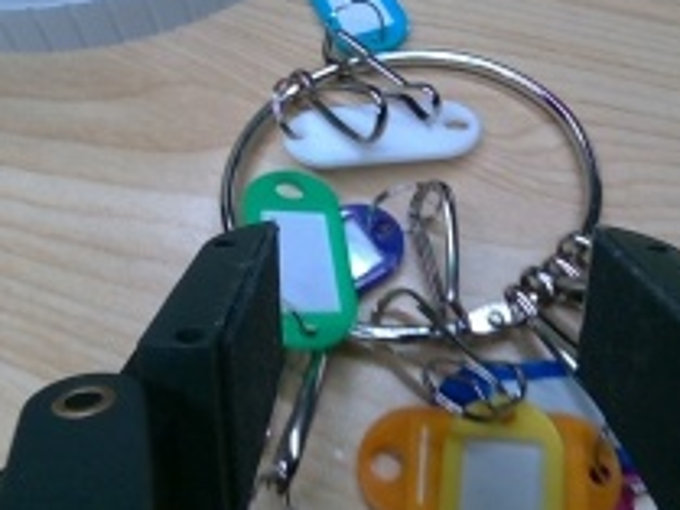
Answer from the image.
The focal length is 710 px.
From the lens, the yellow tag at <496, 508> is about 12.2 centimeters away.
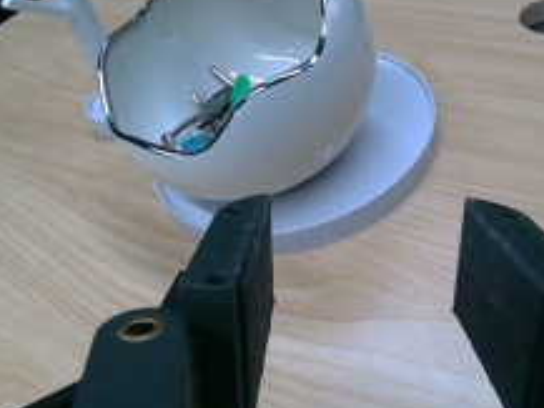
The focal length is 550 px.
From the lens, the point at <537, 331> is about 7.1 centimeters away.
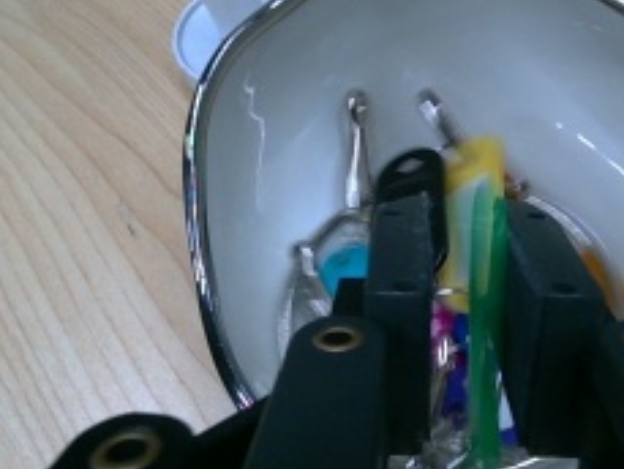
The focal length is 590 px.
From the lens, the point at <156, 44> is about 26.5 centimeters away.
